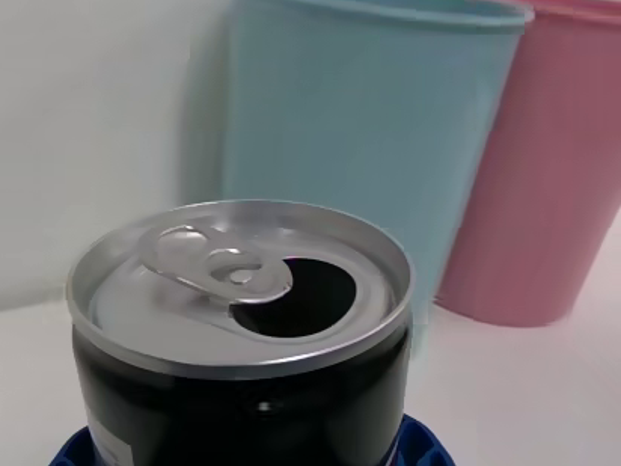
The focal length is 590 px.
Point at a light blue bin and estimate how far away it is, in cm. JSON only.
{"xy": [398, 109], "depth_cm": 28.5}
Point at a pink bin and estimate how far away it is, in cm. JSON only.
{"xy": [549, 178], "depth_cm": 38.8}
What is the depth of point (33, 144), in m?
0.368
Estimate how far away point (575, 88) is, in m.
0.358
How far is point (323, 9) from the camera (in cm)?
26.9
